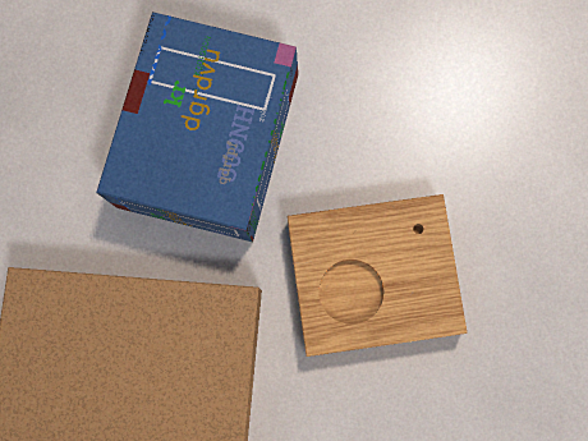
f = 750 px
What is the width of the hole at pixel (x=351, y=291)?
approximately 1.3 inches
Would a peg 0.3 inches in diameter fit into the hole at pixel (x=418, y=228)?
no
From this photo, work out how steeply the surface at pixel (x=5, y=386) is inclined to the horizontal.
approximately 0 degrees
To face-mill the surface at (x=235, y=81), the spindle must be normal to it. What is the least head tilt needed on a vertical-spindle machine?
approximately 0 degrees
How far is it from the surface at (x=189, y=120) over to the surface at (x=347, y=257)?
approximately 4.1 inches
